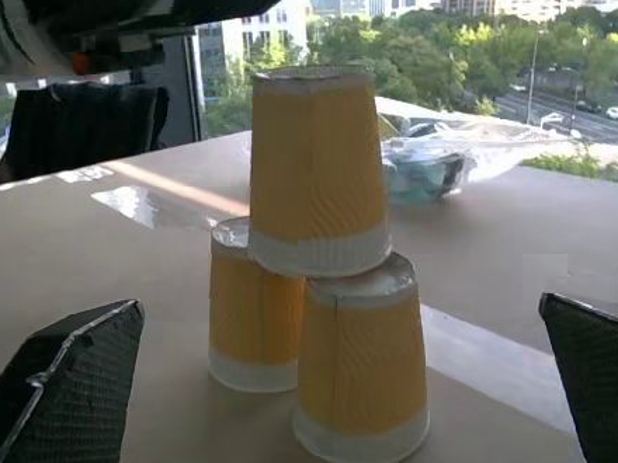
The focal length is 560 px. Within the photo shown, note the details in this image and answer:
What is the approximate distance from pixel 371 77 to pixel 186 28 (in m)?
0.121

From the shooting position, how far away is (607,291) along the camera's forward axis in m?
0.365

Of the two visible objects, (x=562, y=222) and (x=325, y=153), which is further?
(x=562, y=222)

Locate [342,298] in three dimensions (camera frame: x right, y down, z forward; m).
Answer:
(0.014, 0.028, 0.236)

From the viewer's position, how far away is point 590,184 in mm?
562

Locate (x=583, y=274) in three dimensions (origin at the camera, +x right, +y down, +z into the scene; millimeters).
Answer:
(190, 30, 390)

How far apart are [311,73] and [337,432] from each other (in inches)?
6.15

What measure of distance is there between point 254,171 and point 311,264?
47 millimetres

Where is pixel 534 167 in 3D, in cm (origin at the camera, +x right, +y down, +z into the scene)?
(25.3, -7.2, 63.8)

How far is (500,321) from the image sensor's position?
1.132 ft

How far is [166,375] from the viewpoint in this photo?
31.4 centimetres

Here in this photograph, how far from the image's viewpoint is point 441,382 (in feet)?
0.956

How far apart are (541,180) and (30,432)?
595mm

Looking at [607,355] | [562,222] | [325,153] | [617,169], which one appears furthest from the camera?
[617,169]

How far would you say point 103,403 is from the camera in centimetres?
8.0

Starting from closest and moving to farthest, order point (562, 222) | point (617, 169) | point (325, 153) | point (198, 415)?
1. point (325, 153)
2. point (198, 415)
3. point (562, 222)
4. point (617, 169)

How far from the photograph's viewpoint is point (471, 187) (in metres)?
0.592

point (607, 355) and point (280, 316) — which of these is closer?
point (607, 355)

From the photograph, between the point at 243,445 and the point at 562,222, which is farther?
the point at 562,222

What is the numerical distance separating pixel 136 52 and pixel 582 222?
1.258ft

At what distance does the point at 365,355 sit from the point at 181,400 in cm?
11.3

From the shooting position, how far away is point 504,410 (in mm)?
268

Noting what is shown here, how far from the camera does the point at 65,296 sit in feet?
1.352
